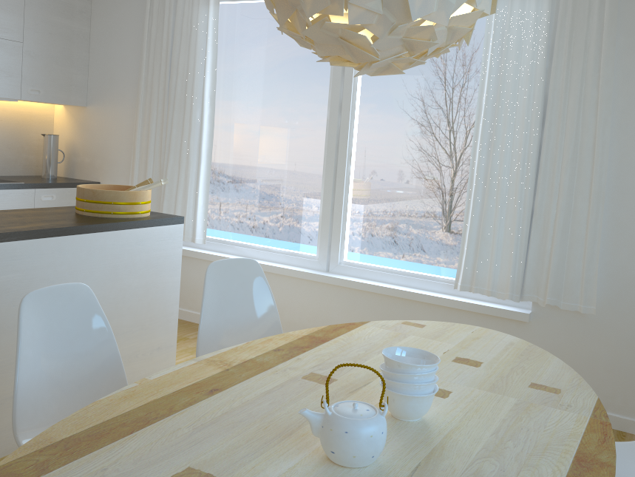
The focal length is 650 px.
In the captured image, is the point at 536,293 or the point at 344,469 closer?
the point at 344,469

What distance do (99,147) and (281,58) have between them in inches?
70.9

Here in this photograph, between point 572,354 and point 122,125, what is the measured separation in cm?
367

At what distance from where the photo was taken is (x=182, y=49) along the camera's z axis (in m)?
4.70

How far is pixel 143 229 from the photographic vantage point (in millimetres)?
3337

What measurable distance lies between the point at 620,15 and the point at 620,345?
1.75m

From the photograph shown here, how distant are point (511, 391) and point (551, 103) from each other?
6.75ft

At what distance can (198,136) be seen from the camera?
475 cm

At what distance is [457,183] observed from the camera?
3.95 metres

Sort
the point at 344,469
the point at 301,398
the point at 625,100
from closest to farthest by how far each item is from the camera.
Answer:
the point at 344,469
the point at 301,398
the point at 625,100

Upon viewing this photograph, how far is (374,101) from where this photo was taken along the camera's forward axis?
418 centimetres

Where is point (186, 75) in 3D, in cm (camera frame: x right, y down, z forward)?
(-95, -118, 472)

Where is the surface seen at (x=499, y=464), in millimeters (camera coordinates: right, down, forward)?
(405, 502, 1481)

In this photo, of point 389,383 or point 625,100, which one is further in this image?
point 625,100

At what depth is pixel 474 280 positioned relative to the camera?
12.3 ft

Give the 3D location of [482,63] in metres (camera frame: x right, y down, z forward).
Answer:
(0.95, -1.01, 3.69)

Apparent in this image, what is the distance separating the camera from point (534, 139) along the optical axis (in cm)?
351

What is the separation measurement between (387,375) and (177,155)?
3482 millimetres

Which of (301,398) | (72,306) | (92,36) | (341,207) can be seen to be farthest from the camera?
(92,36)

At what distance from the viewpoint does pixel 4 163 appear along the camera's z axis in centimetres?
525

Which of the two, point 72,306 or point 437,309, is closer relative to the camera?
point 72,306

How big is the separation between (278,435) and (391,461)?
27 cm

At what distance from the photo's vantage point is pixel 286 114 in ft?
14.8
